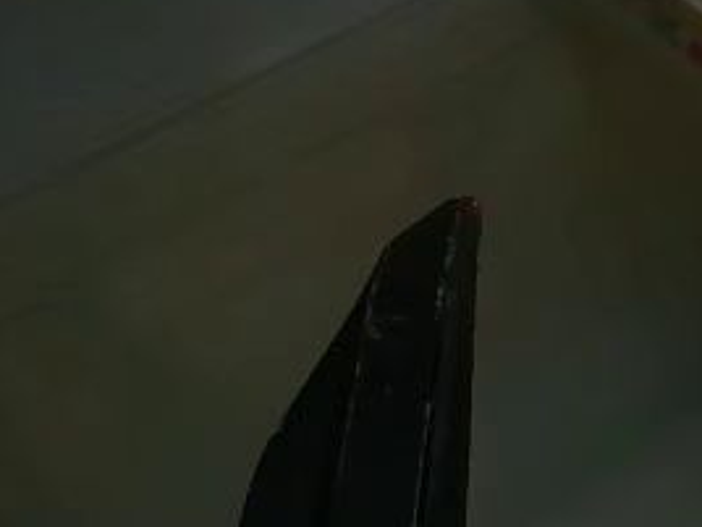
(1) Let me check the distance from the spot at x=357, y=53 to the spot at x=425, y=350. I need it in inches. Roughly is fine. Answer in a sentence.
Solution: The distance from the spot at x=357, y=53 to the spot at x=425, y=350 is 13 inches.
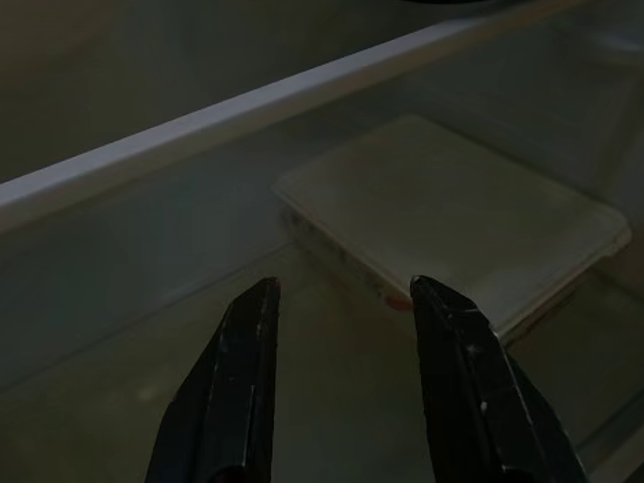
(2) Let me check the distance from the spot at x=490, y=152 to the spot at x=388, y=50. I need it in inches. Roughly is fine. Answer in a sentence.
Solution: The distance from the spot at x=490, y=152 to the spot at x=388, y=50 is 9 inches.
